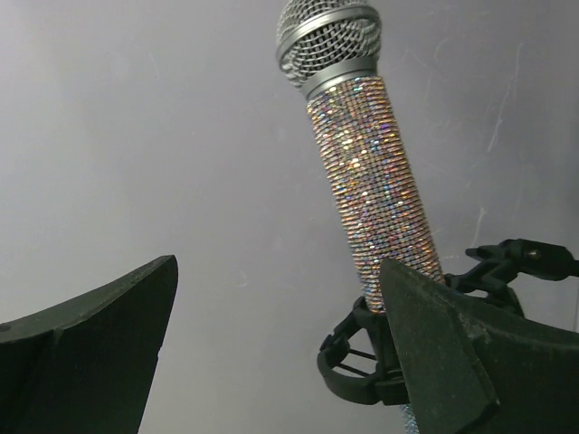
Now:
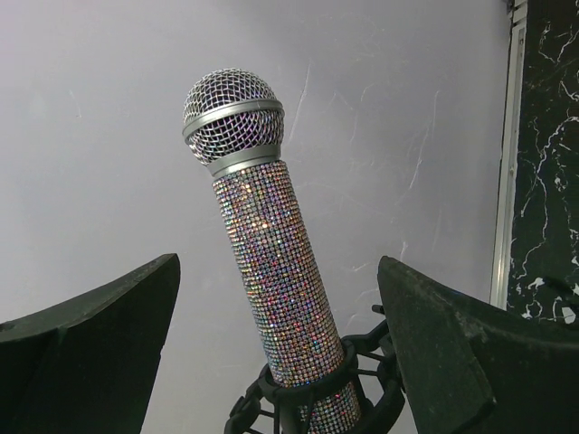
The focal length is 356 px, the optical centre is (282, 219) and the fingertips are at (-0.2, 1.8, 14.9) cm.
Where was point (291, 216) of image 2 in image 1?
[388, 133]
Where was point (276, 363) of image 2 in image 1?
[375, 288]
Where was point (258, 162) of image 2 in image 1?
[355, 75]
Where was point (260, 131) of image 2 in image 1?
[360, 40]
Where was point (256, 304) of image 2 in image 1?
[352, 227]
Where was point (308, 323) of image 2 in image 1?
[410, 244]
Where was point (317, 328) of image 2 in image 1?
[418, 251]
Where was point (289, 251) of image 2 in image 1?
[386, 169]
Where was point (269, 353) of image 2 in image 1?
[366, 280]
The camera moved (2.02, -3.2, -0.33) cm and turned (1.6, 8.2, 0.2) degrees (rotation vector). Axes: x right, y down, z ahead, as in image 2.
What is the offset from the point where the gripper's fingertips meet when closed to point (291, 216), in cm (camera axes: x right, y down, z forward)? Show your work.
In image 1: (388, 133)
Lens distortion: small
Without the rotation = (388, 133) rotated by (-1.6, -8.2, -0.2) degrees = (334, 146)
Shift in y = 146 - 216 = -70 px
Pixels from centre = 146 - 219 = -73 px
Depth = (focal length * move down - pixels from centre * move ahead) / shift = (356 * (-3.2) - (-73) * (-0.33)) / (-70) = (-1139.2 - 24.09) / (-70) = -1163.29 / (-70) = 16.6 cm
Right of the camera = (x - centre x) * depth / focal length = (291 - 282) * 16.6 / 356 = 0.4 cm
Down from the camera = (y - centre y) * depth / focal length = (216 - 219) * 16.6 / 356 = -0.1 cm
From the fingertips = (right, down, depth) - fingertips = (0.4, -0.1, 16.6) - (-0.2, 1.8, 14.9) = (0.6, -1.9, 1.7) cm
Between the fingers? no
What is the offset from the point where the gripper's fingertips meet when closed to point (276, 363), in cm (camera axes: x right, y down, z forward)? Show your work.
In image 1: (375, 288)
Lens distortion: small
Without the rotation = (375, 288) rotated by (-1.6, -8.2, -0.2) degrees = (323, 296)
Shift in y = 296 - 363 = -67 px
Pixels from centre = 296 - 219 = 77 px
Depth = (focal length * move down - pixels from centre * move ahead) / shift = (356 * (-3.2) - 77 * (-0.33)) / (-67) = (-1139.2 - (-25.41)) / (-67) = -1113.79 / (-67) = 16.6 cm
Right of the camera = (x - centre x) * depth / focal length = (276 - 282) * 16.6 / 356 = -0.3 cm
Down from the camera = (y - centre y) * depth / focal length = (363 - 219) * 16.6 / 356 = 6.7 cm
From the fingertips = (right, down, depth) - fingertips = (-0.3, 6.7, 16.6) - (-0.2, 1.8, 14.9) = (-0.1, 4.9, 1.7) cm
Between the fingers? no
